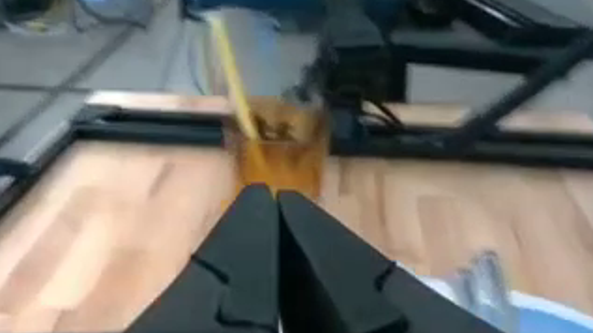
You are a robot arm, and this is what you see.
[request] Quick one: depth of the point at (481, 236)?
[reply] 647 mm
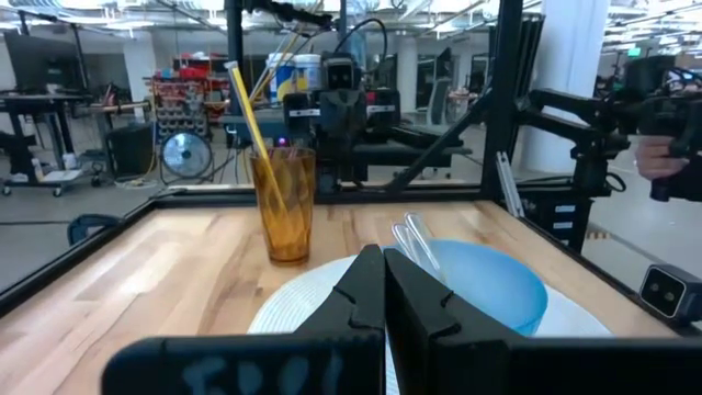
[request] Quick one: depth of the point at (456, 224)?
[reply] 538 mm
